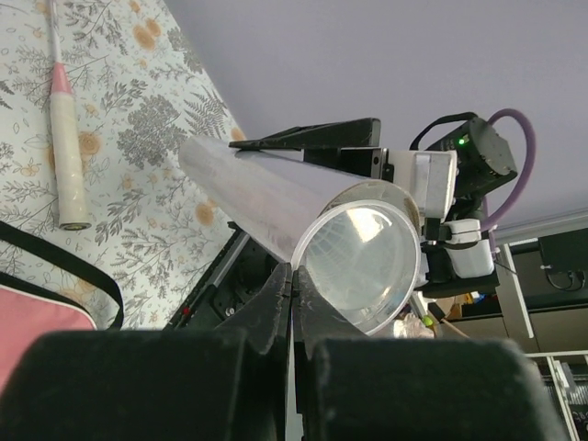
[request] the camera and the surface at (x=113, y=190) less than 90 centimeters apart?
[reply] yes
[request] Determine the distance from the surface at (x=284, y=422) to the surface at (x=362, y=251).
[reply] 11.5 centimeters
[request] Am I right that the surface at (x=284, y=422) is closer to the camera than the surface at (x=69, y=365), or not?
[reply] no
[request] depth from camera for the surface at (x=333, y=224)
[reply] 17.6 centimeters
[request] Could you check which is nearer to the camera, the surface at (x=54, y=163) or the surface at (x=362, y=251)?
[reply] the surface at (x=362, y=251)
